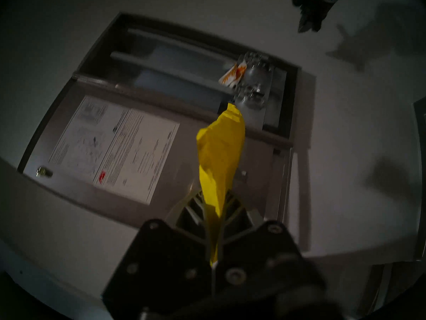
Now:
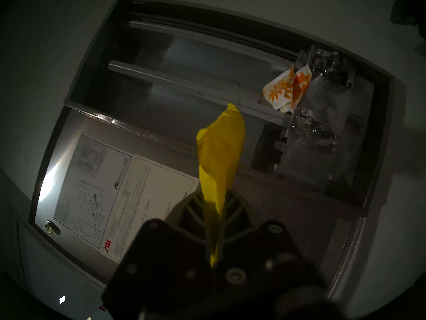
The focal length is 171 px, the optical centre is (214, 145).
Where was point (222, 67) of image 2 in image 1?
[190, 66]
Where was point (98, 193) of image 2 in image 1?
[98, 136]
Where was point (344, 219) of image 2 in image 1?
[279, 150]
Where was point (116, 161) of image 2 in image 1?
[116, 113]
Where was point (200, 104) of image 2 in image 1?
[175, 88]
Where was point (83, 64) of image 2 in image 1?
[92, 49]
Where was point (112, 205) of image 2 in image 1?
[109, 144]
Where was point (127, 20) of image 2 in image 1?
[124, 27]
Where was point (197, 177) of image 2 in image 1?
[178, 123]
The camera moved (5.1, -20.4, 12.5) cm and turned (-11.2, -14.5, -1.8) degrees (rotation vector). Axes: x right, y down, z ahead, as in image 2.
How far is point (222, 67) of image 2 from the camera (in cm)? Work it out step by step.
Match in image 1: (190, 66)
Lens distortion: small
Without the rotation = (190, 66) rotated by (11.2, 14.5, 1.8) degrees = (237, 21)
Disparity in y = 21 − 67 = -46 px
Pixels from centre = 21 − 145 = -124 px
Depth = (focal length × move down − pixels from centre × move ahead) ÷ disparity = (171 × (-20.4) − (-124) × 12.5) ÷ (-46) = (-3488.4 − (-1550)) ÷ (-46) = -1938.4 ÷ (-46) = 42.1 cm
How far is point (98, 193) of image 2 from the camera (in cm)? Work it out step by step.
Match in image 1: (98, 136)
Lens distortion: too large to triangulate
Depth by eye ≈ 31.0 cm
